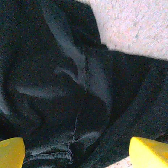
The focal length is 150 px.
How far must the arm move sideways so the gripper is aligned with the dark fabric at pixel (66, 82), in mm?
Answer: left by 12 mm
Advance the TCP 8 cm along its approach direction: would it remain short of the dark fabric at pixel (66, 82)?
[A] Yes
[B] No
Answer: A
